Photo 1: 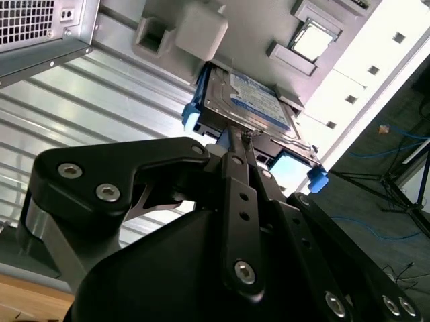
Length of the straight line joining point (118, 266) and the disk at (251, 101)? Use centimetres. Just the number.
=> 20.1
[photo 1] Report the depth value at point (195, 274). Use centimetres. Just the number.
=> 6.6
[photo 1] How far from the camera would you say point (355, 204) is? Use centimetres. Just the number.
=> 140.1
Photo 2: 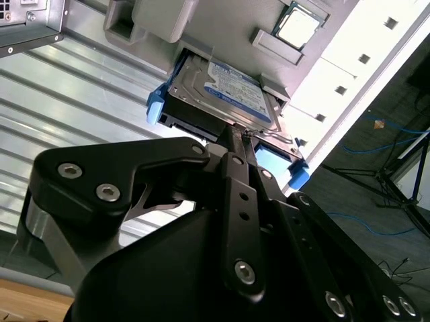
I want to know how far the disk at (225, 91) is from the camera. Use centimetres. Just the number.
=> 21.0
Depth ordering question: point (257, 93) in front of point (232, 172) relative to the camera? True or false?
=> false
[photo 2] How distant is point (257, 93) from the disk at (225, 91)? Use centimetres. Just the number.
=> 5.2
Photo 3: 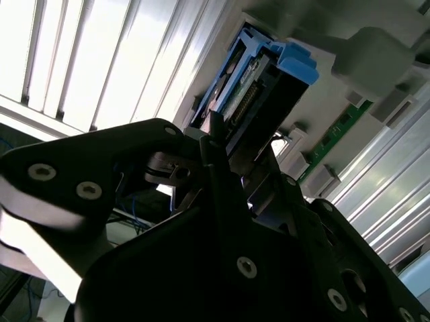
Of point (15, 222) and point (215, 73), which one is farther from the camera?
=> point (215, 73)
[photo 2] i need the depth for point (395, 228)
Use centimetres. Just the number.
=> 150.2
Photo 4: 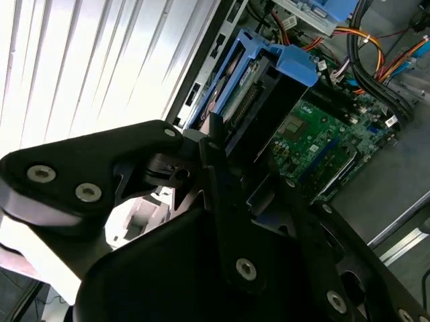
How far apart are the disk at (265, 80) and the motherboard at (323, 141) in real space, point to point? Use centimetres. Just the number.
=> 37.6
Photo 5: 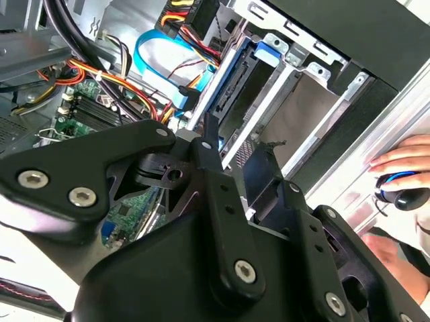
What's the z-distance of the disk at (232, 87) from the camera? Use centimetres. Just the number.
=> 19.1
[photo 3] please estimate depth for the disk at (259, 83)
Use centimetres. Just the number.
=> 13.3
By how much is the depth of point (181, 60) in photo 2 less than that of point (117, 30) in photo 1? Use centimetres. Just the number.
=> 5.4
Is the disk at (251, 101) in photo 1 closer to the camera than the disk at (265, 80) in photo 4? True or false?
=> false
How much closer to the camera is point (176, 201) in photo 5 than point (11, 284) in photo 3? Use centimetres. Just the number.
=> 104.5
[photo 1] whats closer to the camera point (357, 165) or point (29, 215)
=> point (29, 215)
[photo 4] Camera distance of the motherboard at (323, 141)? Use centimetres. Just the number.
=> 46.7
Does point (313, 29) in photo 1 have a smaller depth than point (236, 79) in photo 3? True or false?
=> false
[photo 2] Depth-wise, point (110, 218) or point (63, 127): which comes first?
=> point (110, 218)
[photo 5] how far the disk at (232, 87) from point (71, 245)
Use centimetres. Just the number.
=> 15.3
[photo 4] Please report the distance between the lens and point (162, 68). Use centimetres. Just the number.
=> 42.8
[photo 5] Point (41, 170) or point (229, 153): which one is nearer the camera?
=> point (41, 170)
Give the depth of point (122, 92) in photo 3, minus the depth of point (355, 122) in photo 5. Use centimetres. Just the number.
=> 11.1
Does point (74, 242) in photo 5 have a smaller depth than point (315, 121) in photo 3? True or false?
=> true
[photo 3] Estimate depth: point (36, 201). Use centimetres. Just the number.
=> 6.3
